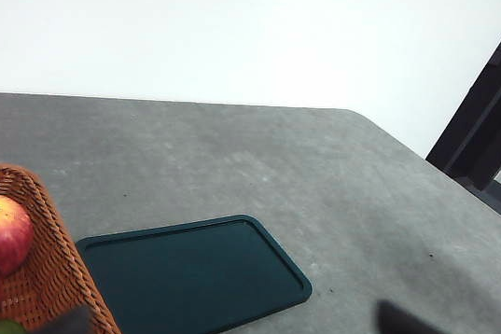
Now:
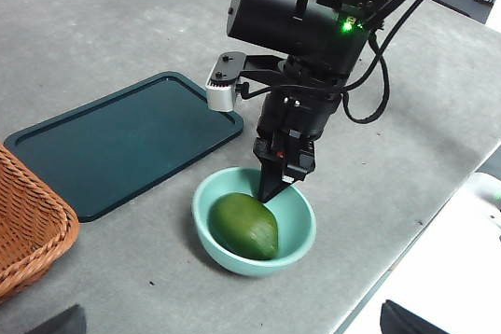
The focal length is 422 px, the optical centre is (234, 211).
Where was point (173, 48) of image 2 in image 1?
[253, 194]
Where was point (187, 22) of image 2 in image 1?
[271, 173]
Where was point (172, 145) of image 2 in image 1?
[236, 294]
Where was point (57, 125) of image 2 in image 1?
[129, 240]
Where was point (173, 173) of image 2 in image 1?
[232, 328]
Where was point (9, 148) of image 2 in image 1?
[80, 253]
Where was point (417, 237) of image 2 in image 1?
out of view
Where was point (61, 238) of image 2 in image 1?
out of view
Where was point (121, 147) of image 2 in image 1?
[185, 282]
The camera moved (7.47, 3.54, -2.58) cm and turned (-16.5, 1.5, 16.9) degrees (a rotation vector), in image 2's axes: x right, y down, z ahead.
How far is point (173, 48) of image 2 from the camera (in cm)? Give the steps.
Match in image 1: (253, 194)
Lens distortion: small
Corrected for the turn = (253, 194) rotated by (16.5, -1.5, -16.9) degrees = (218, 66)
Disparity in x = 218 - 173 = 45 px
Pixels from centre = 218 - 234 = -16 px
Depth = (focal length * move right - pixels from centre * move ahead) / disparity = (422 * 7.47 - (-16) * (-2.58)) / 45 = (3152.34 - 41.28) / 45 = 3111.06 / 45 = 69.1 cm
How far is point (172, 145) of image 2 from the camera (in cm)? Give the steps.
Match in image 1: (236, 294)
Lens distortion: small
Corrected for the turn = (236, 294) rotated by (16.5, -1.5, -16.9) degrees = (231, 171)
Disparity in x = 231 - 172 = 59 px
Pixels from centre = 231 - 234 = -3 px
Depth = (focal length * move right - pixels from centre * move ahead) / disparity = (422 * 7.47 - (-3) * (-2.58)) / 59 = (3152.34 - 7.74) / 59 = 3144.6 / 59 = 53.3 cm
